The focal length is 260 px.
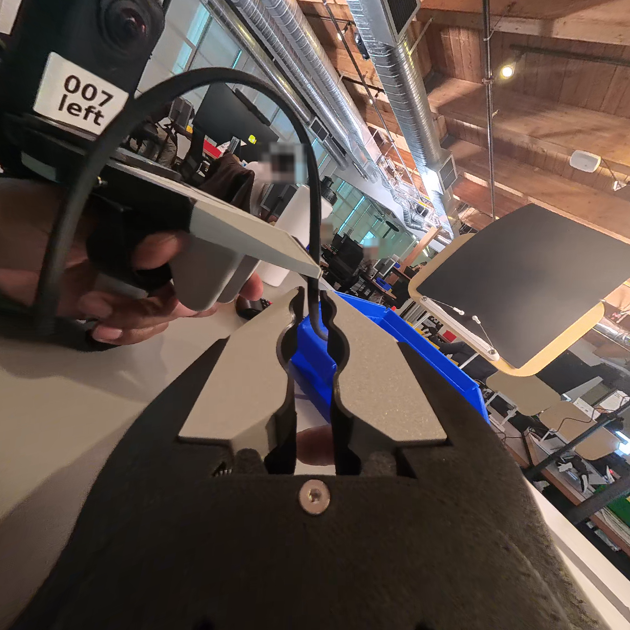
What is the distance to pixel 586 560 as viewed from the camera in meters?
0.422

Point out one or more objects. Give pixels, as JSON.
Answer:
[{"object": "cable", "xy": [191, 76]}]

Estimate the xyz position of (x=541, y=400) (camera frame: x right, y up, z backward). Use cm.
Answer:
(136.4, -51.5, -159.1)

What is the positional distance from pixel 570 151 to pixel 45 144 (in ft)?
13.612

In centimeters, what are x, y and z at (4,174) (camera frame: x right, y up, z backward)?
(-16.3, 7.4, -13.9)

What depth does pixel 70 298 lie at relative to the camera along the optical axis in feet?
0.510

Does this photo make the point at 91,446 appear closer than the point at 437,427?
No

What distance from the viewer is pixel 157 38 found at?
145mm

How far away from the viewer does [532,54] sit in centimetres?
256.7

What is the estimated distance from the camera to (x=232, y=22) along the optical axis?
464.4 cm

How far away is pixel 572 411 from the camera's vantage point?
1609 mm

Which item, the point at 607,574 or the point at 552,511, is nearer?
the point at 607,574

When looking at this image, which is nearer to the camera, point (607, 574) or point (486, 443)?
point (486, 443)

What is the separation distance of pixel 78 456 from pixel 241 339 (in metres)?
0.115

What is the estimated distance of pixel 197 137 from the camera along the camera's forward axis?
3127mm

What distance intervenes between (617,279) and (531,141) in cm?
355.6

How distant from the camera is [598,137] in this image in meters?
2.599

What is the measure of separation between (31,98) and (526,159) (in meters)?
5.418
